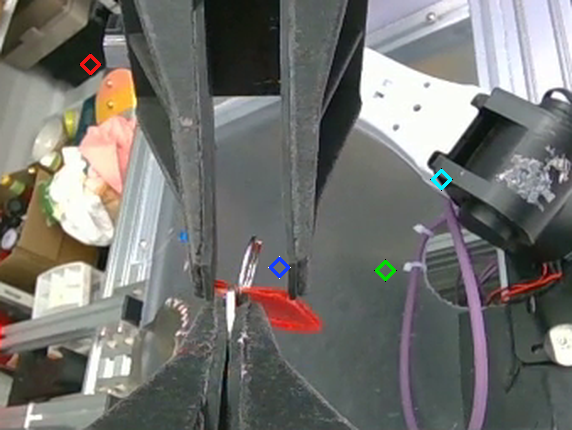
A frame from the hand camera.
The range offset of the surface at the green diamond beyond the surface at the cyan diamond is 6.4in.
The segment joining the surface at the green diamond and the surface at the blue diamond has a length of 4.8in.
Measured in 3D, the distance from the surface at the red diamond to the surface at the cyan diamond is 99.7in.
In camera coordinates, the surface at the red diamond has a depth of 106.6in.
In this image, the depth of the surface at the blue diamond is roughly 26.0in.
